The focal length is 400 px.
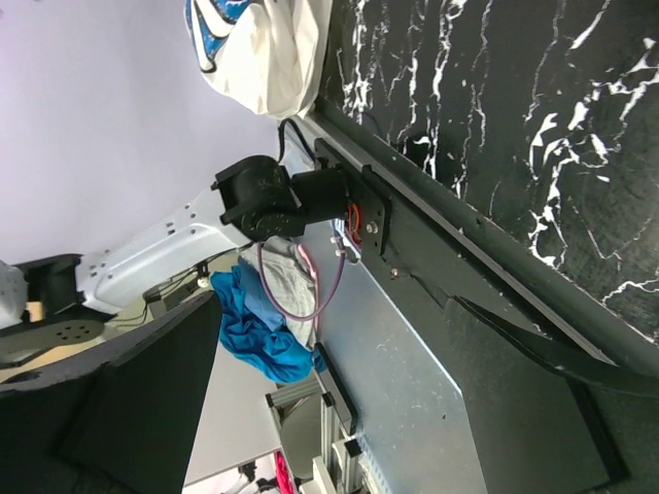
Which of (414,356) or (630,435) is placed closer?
(630,435)

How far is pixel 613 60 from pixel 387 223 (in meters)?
0.255

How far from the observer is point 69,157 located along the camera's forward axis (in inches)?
24.82

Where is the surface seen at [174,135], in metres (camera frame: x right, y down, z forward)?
(-0.268, -0.196, 0.677)

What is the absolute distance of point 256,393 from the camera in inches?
94.25

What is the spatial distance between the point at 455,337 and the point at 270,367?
0.801 metres

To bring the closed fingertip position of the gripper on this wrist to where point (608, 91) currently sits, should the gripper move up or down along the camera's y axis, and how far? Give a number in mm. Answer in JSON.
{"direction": "up", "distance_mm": 97}

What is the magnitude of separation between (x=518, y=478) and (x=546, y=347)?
3.0 cm

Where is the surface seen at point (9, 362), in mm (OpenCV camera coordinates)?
(-504, 174, 621)

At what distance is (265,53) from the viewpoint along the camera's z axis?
0.492 meters

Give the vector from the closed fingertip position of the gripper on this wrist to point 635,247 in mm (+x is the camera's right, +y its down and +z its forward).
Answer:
(152, -21, 49)

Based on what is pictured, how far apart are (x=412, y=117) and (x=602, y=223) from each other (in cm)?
18.7

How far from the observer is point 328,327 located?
72.0 cm

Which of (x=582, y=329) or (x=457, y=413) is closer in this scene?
(x=582, y=329)

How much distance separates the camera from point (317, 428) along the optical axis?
1.990 metres

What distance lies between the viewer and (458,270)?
0.333 meters

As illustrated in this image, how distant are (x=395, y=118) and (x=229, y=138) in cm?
43.0

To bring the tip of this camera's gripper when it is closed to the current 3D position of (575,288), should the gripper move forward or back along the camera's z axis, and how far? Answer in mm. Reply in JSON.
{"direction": "forward", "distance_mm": 88}

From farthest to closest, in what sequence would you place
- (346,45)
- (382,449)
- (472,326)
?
(382,449), (346,45), (472,326)

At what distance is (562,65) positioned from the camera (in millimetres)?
212

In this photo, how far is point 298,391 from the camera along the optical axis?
2.275m

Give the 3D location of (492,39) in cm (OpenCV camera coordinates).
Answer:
(10.0, -13.3, 25.0)

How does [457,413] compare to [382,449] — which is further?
[382,449]

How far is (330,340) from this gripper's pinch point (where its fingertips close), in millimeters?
598

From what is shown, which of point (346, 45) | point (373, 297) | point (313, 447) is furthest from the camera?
point (313, 447)

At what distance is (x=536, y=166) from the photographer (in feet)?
0.791

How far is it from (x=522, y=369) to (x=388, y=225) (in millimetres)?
343
